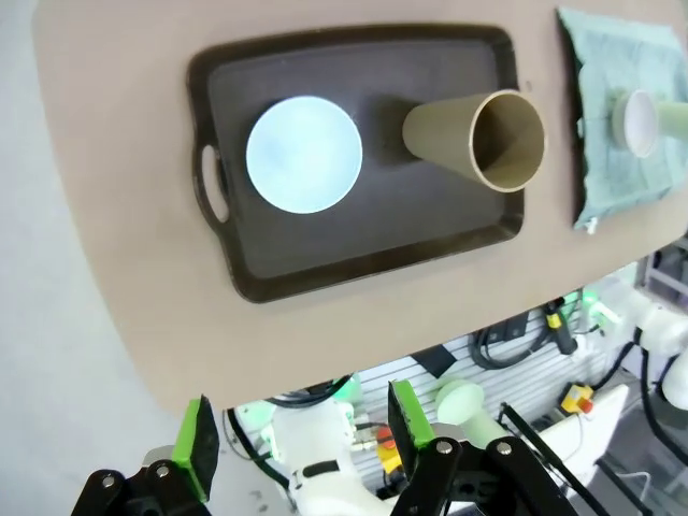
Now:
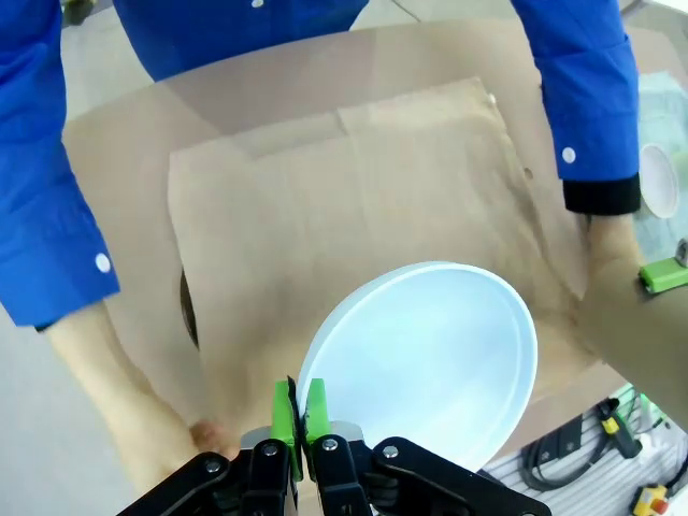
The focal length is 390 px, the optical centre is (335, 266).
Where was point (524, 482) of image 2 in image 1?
[471, 357]
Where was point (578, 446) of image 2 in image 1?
[523, 333]
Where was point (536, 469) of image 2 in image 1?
[484, 347]
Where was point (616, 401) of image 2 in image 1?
[562, 300]
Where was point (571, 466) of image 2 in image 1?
[514, 350]
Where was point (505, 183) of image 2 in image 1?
hidden
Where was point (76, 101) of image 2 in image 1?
out of view
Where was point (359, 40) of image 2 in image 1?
out of view
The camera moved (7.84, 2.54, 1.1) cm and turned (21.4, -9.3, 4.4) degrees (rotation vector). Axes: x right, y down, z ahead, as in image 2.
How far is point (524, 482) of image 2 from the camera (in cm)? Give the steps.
Match in image 1: (471, 357)
Lens distortion: too large to triangulate
Depth by eye ~ 60.4 cm
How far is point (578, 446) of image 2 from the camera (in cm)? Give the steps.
Match in image 1: (523, 333)
Lens distortion: too large to triangulate
Depth by eye ~ 60.7 cm
